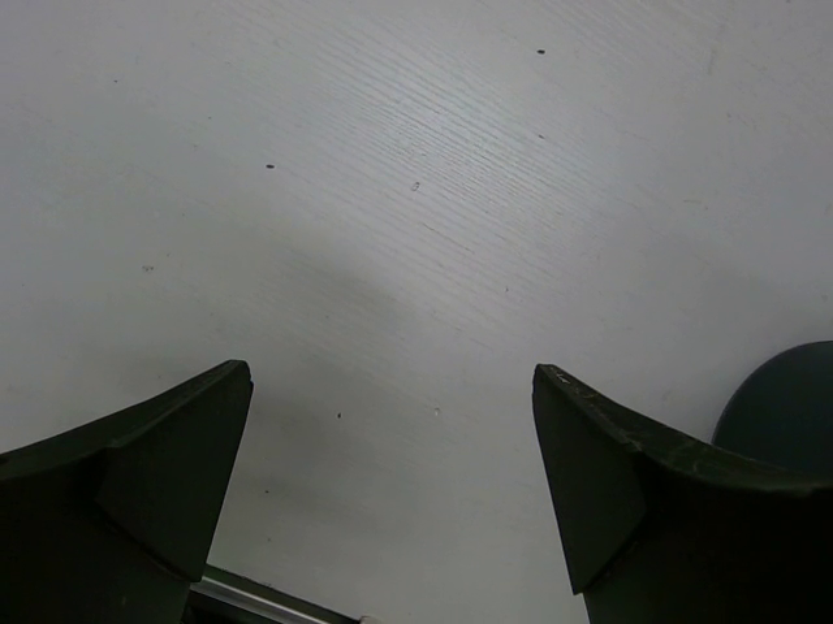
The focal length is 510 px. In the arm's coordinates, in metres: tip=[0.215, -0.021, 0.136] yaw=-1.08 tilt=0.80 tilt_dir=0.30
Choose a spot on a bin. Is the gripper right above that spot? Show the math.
Bin: at (788, 390)
Spot straight below the gripper: (352, 324)
Error right in the picture ~ 0.251 m
Error up in the picture ~ -0.040 m
Picture right, in the arm's axes = (cos(yaw), sin(yaw)) = (cos(-1.08), sin(-1.08)) = (0.471, -0.882)
Picture up, in the arm's axes = (-sin(yaw), cos(yaw)) = (0.882, 0.471)
Move = error right * picture right + error up * picture up = 0.251 * (0.471, -0.882) + (-0.040) * (0.882, 0.471) = (0.083, -0.240) m
Target = tip + move = (0.215, -0.021) + (0.083, -0.240) = (0.298, -0.261) m
Length of the move = sqrt(0.083**2 + (-0.240)**2) = 0.254 m
Lined up (within 0.02 m)? 0.254 >= 0.02, so no
